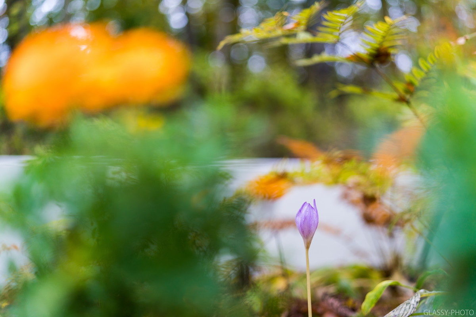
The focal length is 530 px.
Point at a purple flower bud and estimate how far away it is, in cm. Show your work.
Pixel: (307, 222)
Endpoints: (306, 248), (308, 202)
Span in pixels = sqrt((308 - 306)^2 + (248 - 202)^2) = 46 px
True span: about 3.9 cm
Distance = focal length * true span / span in pixels = 530 * 3.9 / 46 = 44.9 cm
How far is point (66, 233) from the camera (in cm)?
52.7
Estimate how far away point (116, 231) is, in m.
0.487
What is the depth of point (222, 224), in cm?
50.7
